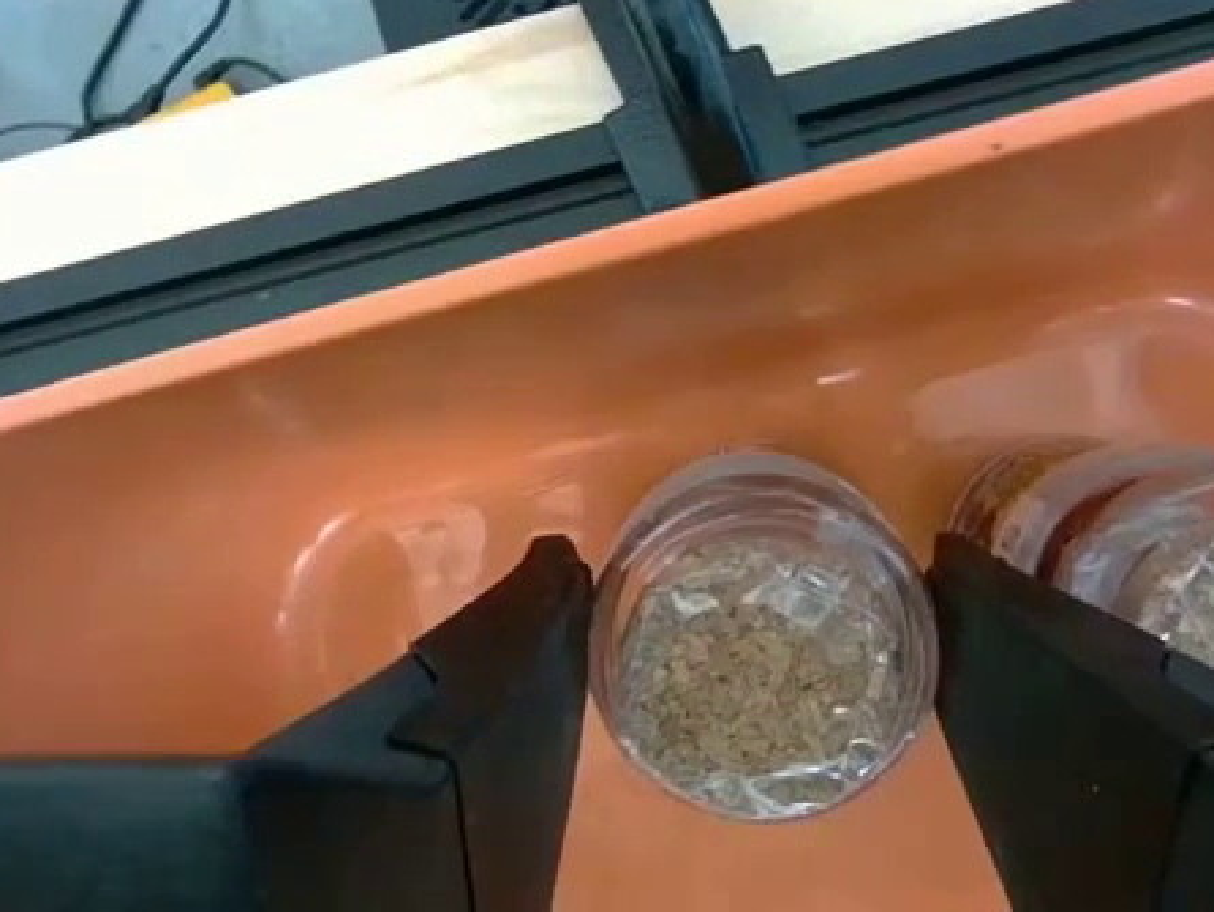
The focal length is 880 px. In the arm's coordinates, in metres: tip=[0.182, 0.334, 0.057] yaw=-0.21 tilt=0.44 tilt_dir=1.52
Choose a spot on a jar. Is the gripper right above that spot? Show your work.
Jar: pixel (763, 627)
Where the gripper would land: (753, 584)
Error right in the picture ≈ 0.001 m
Error up in the picture ≈ -0.003 m
Picture right, in the arm's axes = (cos(yaw), sin(yaw)) = (cos(-0.21), sin(-0.21)) = (0.978, -0.208)
Picture up, in the arm's axes = (-sin(yaw), cos(yaw)) = (0.208, 0.978)
Move = error right × picture right + error up × picture up = 0.001 × (0.978, -0.208) + (-0.003) × (0.208, 0.978) = (0.000, -0.003) m
Target = tip + move = (0.182, 0.334) + (0.000, -0.003) = (0.182, 0.331) m
Length of the move = √(0.000² + (-0.003)²) = 0.003 m
Lined up (within 0.02 m)? 0.003 < 0.02, so yes
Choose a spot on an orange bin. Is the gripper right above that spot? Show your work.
Orange bin: pixel (1204, 257)
Where the gripper would land: (753, 584)
Error right in the picture ≈ 0.062 m
Error up in the picture ≈ 0.043 m
Picture right, in the arm's axes = (cos(yaw), sin(yaw)) = (cos(-0.21), sin(-0.21)) = (0.978, -0.208)
Picture up, in the arm's axes = (-sin(yaw), cos(yaw)) = (0.208, 0.978)
Move = error right × picture right + error up × picture up = 0.062 × (0.978, -0.208) + 0.043 × (0.208, 0.978) = (0.070, 0.029) m
Target = tip + move = (0.182, 0.334) + (0.070, 0.029) = (0.252, 0.363) m
Length of the move = √(0.070² + 0.029²) = 0.076 m
Lined up (within 0.02 m)? 0.076 ≥ 0.02, so no
